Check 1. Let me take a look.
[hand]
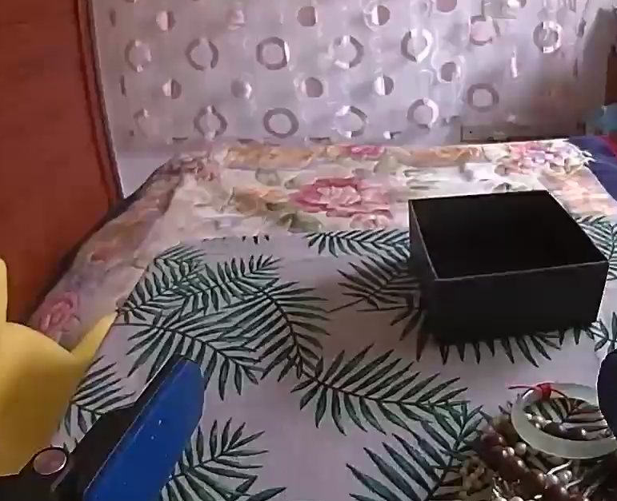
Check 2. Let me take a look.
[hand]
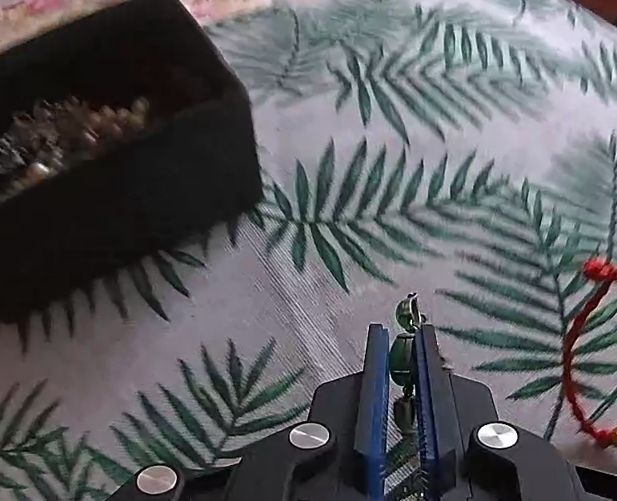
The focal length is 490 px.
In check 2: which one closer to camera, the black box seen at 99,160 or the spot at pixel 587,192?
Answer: the black box seen at 99,160
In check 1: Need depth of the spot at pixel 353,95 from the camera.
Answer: 6.9 feet
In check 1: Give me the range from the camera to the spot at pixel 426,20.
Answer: 6.3 feet
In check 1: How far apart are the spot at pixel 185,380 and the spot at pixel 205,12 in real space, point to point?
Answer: 7.1 feet
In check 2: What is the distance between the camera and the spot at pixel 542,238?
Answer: 0.6 feet
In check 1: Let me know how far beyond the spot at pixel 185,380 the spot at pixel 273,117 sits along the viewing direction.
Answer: 6.8 feet
